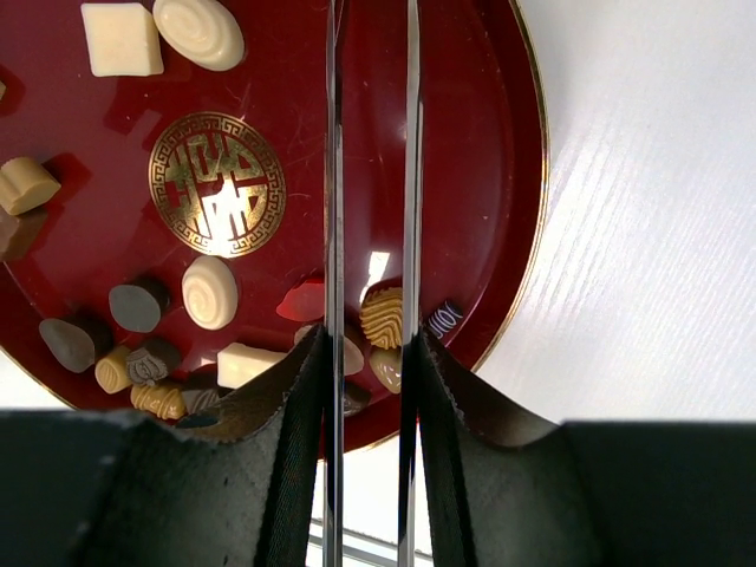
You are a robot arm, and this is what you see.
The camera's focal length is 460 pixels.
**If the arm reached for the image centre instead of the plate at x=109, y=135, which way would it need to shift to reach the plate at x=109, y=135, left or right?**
left

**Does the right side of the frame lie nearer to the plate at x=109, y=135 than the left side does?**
no

